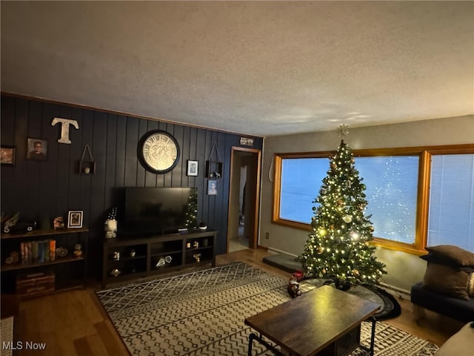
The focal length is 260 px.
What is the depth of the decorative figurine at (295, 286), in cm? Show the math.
Edges: (291, 275), (296, 297)
Real span: about 28.3 cm
Span in pixels = sqrt((296 - 291)^2 + (297 - 275)^2) = 23 px
Distance from the camera = focal length * real span / span in pixels = 260 * 28.3 / 23 = 319.9 cm
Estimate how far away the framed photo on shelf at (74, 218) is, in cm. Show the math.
Edges: (75, 210), (75, 228)
Real span: about 23.8 cm
Span in pixels = 228 - 210 = 18 px
Distance from the camera = focal length * real span / span in pixels = 260 * 23.8 / 18 = 343.8 cm
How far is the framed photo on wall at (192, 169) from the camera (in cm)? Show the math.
Edges: (192, 160), (192, 176)
Real span: about 28.4 cm
Span in pixels = 176 - 160 = 16 px
Distance from the camera = focal length * real span / span in pixels = 260 * 28.4 / 16 = 461.5 cm
